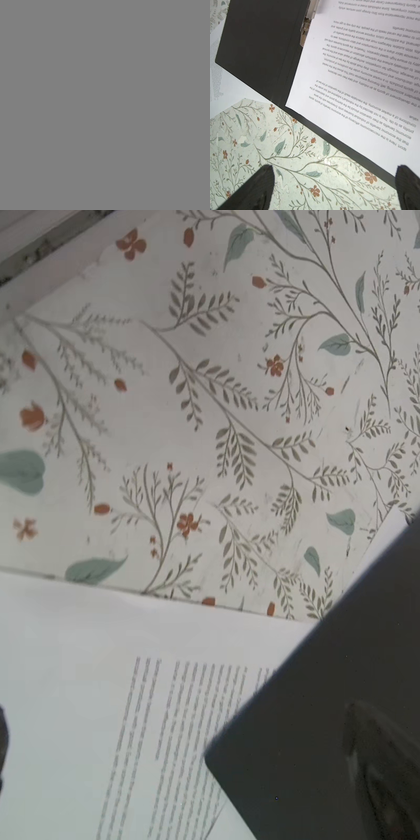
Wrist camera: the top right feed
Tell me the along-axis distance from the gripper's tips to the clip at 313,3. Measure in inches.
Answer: approximately 6.9 in
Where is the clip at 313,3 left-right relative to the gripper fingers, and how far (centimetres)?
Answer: 2.9 cm left
